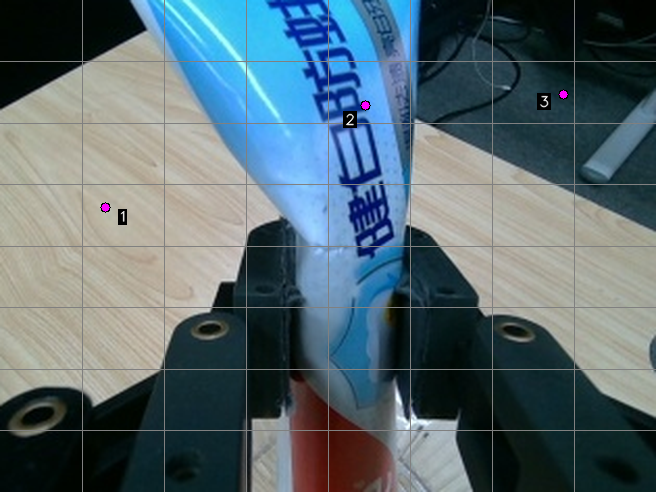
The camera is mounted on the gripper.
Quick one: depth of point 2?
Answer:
approximately 7.7 centimetres
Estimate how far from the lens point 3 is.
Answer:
approximately 146.9 centimetres
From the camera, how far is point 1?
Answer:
approximately 33.3 centimetres
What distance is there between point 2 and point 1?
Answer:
approximately 31.1 centimetres
